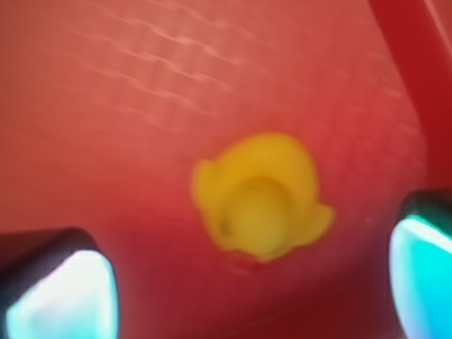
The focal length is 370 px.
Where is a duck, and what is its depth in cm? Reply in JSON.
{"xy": [242, 184], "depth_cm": 10.9}
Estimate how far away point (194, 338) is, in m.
0.11
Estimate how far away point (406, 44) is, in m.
0.11
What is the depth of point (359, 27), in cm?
11.5
